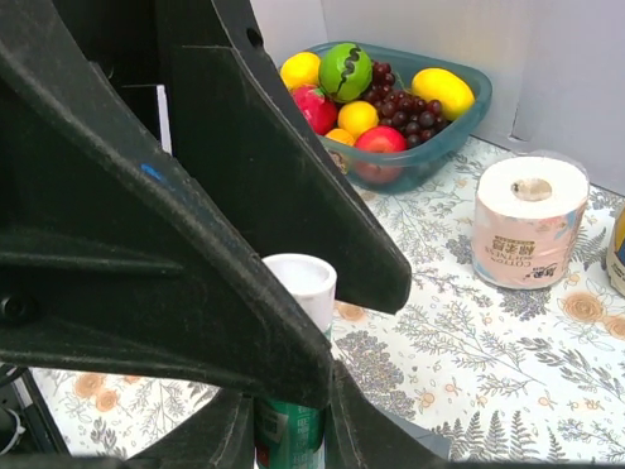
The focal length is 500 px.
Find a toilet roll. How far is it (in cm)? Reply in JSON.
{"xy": [532, 197], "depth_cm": 50.4}
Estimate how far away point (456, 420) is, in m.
0.484
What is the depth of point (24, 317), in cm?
11.2
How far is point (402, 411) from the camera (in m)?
0.501
